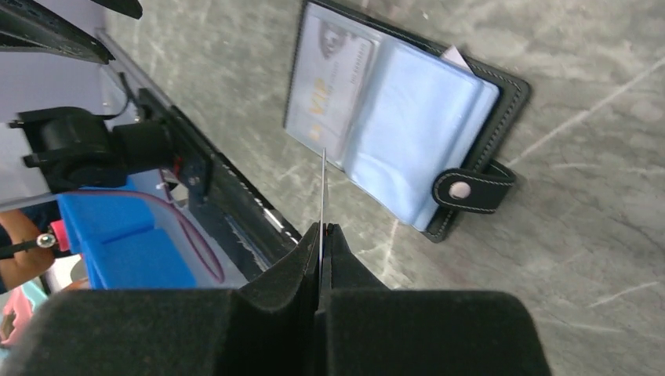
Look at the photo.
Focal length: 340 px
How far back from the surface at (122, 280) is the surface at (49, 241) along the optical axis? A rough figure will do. 25 in
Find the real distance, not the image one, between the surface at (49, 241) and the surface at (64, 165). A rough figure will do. 43 in
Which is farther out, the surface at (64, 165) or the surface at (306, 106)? the surface at (64, 165)
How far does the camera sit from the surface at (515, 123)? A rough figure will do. 7 in
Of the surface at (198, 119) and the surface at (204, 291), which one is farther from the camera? the surface at (198, 119)
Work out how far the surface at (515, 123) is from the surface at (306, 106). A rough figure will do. 6 in
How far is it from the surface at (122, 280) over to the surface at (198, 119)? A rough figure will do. 11 in
